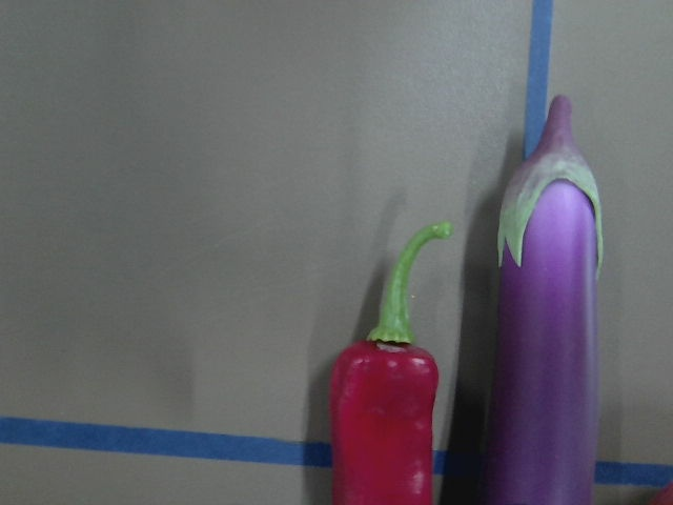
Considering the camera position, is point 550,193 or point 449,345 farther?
point 449,345

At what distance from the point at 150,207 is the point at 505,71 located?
16.7cm

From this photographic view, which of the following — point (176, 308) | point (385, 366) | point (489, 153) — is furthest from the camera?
point (489, 153)

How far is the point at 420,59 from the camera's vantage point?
0.22 meters

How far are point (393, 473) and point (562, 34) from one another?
0.21 metres

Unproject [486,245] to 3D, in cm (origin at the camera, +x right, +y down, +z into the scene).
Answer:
(6.6, -0.4, 21.5)

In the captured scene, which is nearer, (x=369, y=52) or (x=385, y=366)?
(x=385, y=366)

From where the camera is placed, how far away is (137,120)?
0.660 feet

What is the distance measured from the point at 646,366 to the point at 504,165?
111mm

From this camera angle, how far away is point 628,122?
227 mm

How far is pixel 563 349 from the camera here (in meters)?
0.18

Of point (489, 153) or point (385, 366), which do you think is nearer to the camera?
point (385, 366)

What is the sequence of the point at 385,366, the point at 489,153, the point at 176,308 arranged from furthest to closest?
the point at 489,153
the point at 176,308
the point at 385,366

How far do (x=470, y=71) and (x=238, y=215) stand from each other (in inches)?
4.81

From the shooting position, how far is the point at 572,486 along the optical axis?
6.85 inches

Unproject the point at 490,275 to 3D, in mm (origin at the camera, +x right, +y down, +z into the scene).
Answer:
(68, 9, 214)

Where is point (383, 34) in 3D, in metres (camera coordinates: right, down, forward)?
(0.021, -0.098, 0.216)

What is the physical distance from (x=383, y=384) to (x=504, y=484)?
0.06 m

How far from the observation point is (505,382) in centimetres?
18.7

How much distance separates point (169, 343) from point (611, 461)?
0.20 m

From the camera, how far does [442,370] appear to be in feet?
0.69

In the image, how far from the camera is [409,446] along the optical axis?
177 millimetres

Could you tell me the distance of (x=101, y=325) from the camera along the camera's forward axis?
19.4 centimetres
